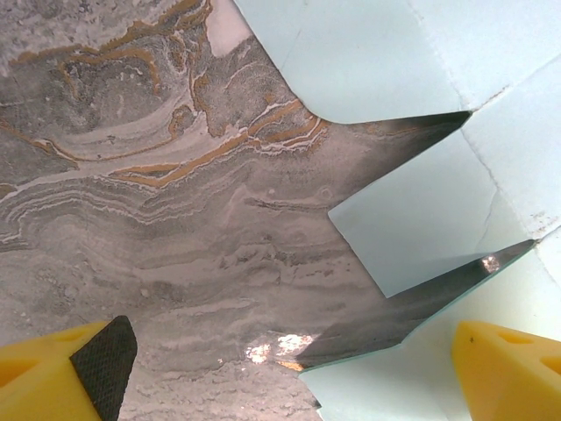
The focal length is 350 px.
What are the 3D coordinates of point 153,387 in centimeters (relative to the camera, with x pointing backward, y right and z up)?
(-11.7, -4.5, -6.0)

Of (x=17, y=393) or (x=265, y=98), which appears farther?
(x=265, y=98)

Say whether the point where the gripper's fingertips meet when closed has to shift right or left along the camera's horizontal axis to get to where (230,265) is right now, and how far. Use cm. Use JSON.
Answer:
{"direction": "left", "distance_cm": 1.9}

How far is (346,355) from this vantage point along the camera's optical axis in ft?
0.39

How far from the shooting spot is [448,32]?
9.3 cm

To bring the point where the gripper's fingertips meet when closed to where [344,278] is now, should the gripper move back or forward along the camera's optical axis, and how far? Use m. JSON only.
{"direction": "forward", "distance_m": 0.020}

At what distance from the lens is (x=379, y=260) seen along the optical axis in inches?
4.43

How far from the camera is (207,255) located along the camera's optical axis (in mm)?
111

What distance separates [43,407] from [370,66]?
11.0 centimetres

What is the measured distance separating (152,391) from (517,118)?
0.14m

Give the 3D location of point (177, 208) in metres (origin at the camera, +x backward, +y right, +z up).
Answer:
(-0.109, -0.034, 0.001)

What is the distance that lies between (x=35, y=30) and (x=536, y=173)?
0.496 ft

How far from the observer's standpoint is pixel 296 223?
0.363 feet

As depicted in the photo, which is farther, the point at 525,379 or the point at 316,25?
the point at 316,25

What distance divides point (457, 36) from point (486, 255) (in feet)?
0.21

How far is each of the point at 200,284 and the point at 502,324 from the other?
95 millimetres

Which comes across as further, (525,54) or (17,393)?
(525,54)

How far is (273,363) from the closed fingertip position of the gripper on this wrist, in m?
0.03

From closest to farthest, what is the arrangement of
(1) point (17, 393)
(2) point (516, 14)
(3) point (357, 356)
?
(1) point (17, 393), (2) point (516, 14), (3) point (357, 356)

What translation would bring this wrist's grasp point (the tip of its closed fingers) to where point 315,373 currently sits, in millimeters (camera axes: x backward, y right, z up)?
(-23, 9, -20)

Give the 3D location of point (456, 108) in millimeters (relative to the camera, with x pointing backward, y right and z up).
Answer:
(-97, 49, 29)

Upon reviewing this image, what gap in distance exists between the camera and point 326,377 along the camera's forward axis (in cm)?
11.5

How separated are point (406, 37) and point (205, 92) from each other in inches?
2.36

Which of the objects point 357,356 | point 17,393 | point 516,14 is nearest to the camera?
point 17,393

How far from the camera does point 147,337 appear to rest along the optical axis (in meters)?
0.12

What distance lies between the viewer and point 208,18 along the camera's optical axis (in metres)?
0.10

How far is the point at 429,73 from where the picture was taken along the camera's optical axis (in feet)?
0.31
